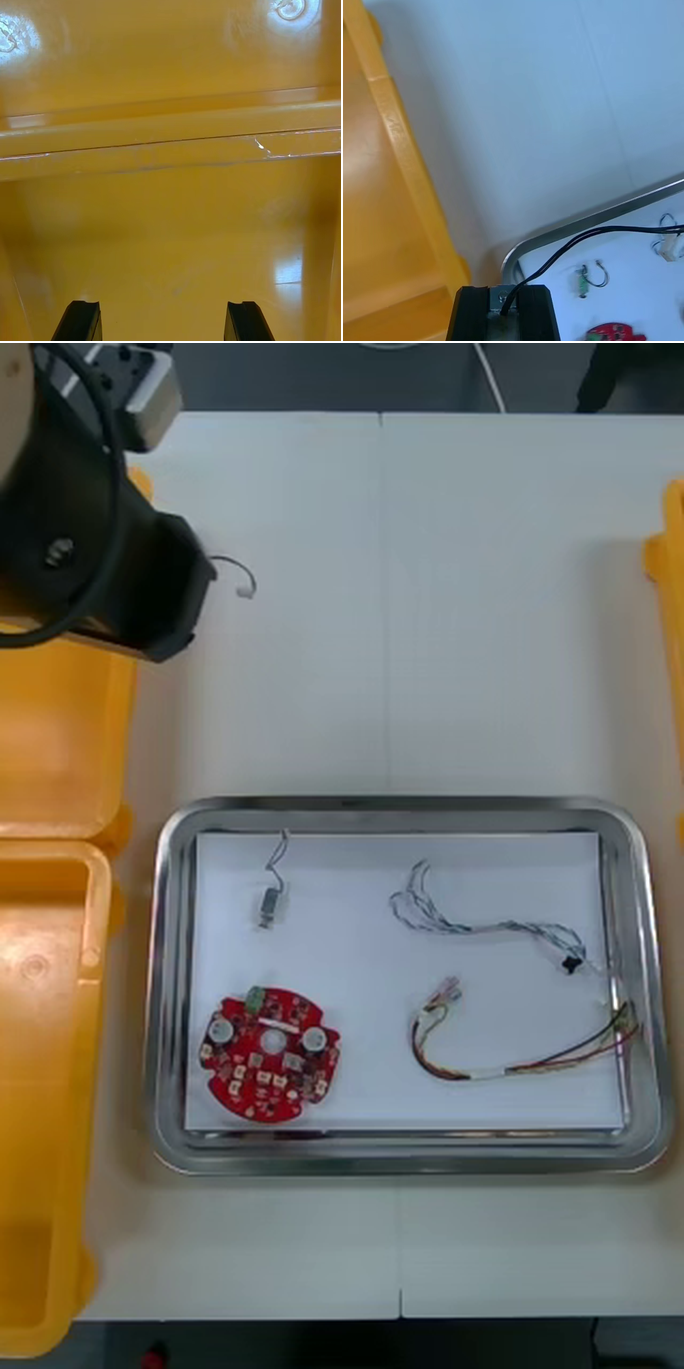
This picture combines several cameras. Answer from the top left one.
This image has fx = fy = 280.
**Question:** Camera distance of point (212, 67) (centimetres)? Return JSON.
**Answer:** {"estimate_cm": 20.8}

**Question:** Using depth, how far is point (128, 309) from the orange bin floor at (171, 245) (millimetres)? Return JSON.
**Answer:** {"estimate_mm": 84}

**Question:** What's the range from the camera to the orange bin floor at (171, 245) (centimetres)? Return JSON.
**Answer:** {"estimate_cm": 25.1}

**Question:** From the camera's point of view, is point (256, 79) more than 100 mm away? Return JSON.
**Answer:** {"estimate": true}

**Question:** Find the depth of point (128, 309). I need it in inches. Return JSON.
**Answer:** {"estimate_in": 10.7}

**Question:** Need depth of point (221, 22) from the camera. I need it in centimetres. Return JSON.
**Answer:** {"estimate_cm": 20.0}

